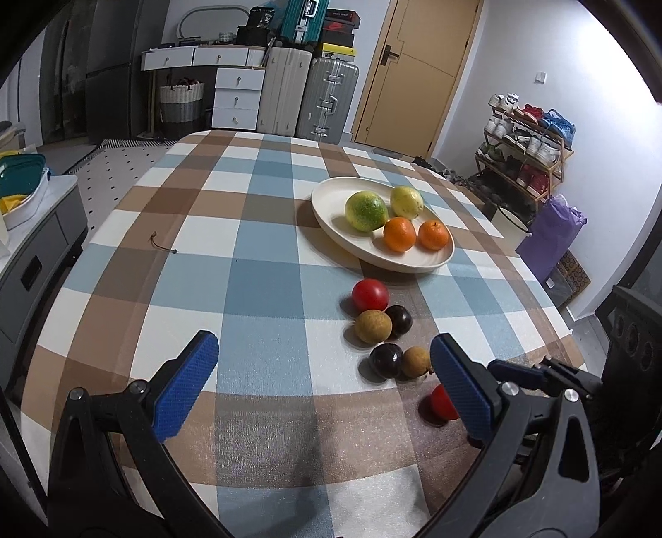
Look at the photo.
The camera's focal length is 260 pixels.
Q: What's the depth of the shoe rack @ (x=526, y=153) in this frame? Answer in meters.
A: 1.111
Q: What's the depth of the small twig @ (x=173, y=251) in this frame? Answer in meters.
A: 0.217
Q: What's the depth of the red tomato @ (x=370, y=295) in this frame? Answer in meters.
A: 0.207
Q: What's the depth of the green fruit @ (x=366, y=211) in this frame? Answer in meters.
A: 0.282
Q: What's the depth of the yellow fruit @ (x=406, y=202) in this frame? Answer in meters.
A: 0.338
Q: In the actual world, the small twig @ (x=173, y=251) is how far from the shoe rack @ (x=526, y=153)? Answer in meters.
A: 1.790
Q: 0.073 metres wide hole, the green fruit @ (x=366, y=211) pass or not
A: yes
